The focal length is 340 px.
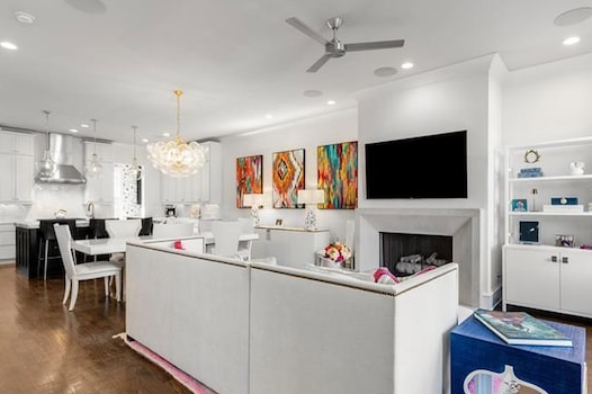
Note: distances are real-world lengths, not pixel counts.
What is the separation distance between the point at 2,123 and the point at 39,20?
517 centimetres

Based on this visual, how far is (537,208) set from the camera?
148 inches

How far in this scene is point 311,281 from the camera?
1508mm

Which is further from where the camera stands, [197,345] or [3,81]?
[3,81]

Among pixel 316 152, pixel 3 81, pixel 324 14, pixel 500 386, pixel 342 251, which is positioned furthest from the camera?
pixel 316 152

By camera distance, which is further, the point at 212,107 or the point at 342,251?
the point at 212,107

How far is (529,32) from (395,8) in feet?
4.45

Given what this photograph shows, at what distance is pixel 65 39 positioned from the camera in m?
3.34

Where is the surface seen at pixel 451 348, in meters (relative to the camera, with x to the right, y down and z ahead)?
(0.73, 0.71, 1.54)

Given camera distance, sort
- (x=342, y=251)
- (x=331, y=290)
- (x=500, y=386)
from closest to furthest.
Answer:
1. (x=331, y=290)
2. (x=500, y=386)
3. (x=342, y=251)

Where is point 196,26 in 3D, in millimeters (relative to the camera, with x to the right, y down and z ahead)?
(-844, -1460, 3028)

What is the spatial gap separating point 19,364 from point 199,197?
5791 millimetres

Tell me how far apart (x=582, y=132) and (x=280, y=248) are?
456 cm

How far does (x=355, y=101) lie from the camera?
203 inches

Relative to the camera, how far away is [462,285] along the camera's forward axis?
373 cm

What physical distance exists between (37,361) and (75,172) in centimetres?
605

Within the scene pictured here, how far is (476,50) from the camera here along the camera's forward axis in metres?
3.32

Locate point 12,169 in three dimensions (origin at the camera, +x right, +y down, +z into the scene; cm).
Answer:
(-563, -54, 725)

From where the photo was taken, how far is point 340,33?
10.1 feet

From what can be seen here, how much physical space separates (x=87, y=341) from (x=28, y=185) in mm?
5907

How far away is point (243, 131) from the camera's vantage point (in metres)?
7.43

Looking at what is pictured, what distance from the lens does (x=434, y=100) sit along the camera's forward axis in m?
3.98

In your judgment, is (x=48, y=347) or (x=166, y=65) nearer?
(x=48, y=347)
